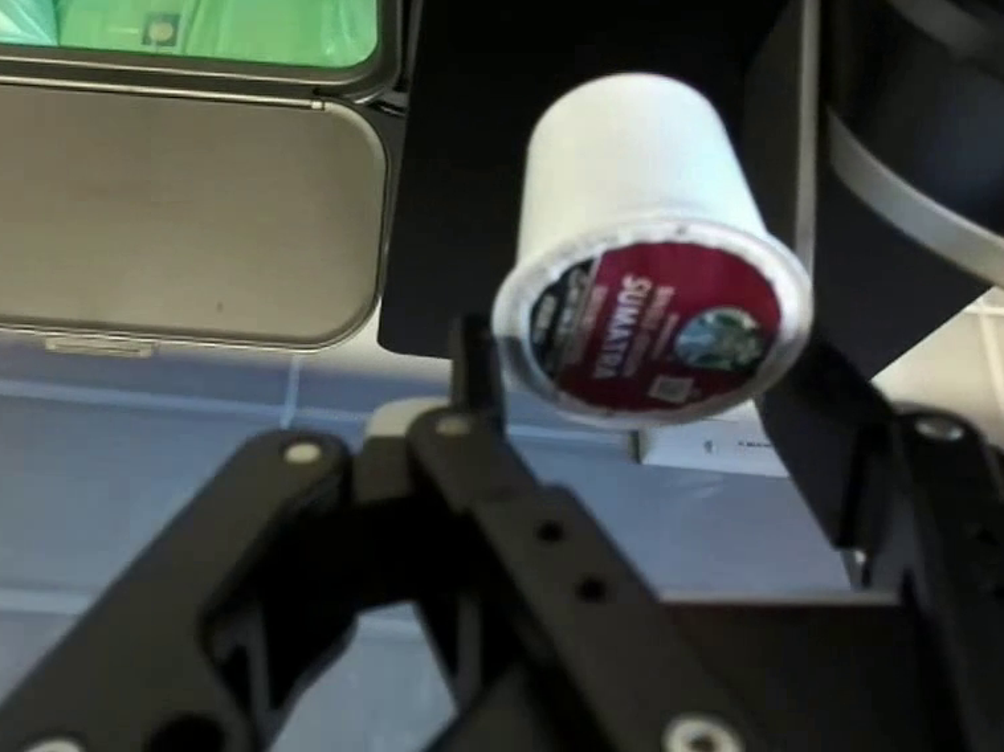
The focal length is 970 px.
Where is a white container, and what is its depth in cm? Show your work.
Position in the image: (656, 293)
Edges: (496, 336), (752, 193)
Span in pixels = sqrt((752 - 496)^2 + (336 - 193)^2) = 293 px
Real span ≈ 4.5 cm
Distance from the camera = focal length * real span / span in pixels = 970 * 4.5 / 293 = 14.9 cm
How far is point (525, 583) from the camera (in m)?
0.09
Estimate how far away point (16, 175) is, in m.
0.42
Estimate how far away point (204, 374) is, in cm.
51.4
